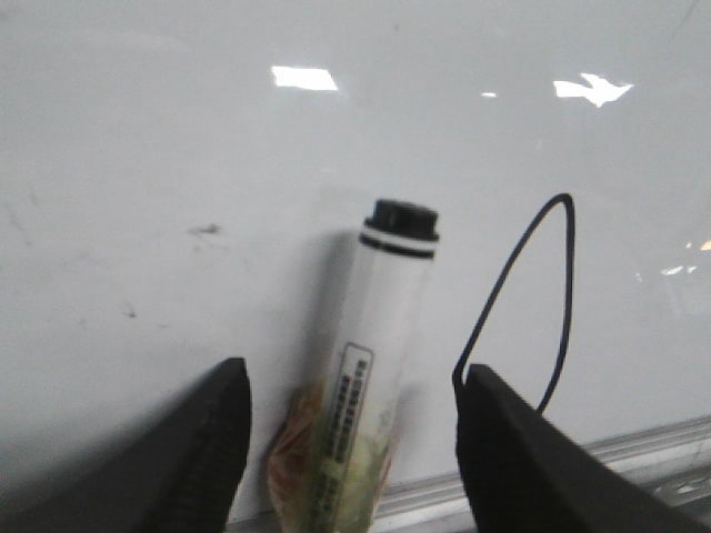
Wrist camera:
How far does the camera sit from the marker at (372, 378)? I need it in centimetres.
~10.5 centimetres

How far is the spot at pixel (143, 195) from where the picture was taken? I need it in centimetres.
~10.7 centimetres

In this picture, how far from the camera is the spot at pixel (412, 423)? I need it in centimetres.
~14.7 centimetres

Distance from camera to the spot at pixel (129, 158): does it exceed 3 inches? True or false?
true

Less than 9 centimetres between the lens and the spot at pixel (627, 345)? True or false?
false

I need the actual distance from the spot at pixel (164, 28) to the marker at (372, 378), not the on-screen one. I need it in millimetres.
~75 millimetres

